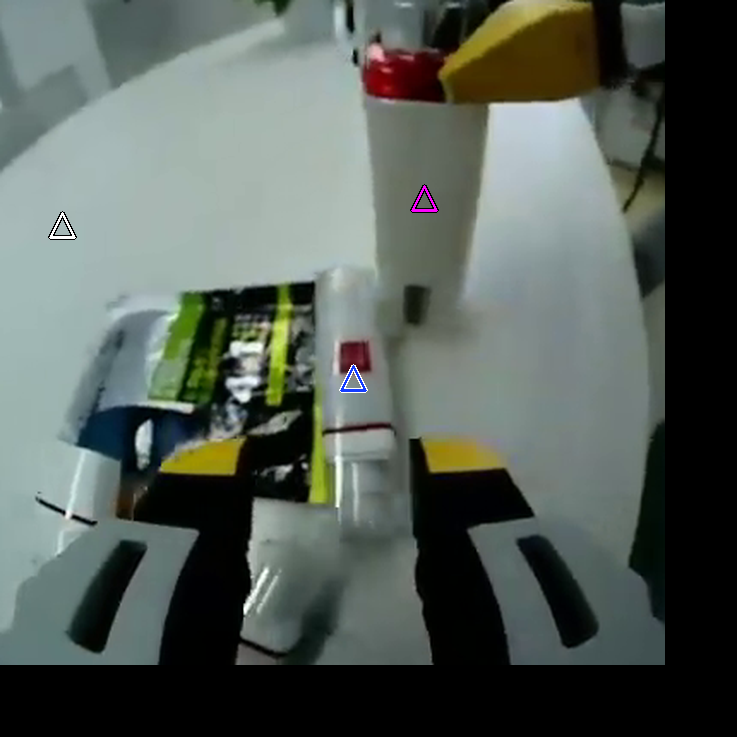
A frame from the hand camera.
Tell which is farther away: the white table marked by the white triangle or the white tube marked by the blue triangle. The white table
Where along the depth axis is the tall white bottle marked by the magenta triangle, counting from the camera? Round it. Around 0.11 m
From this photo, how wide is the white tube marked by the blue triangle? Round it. Around 0.03 m
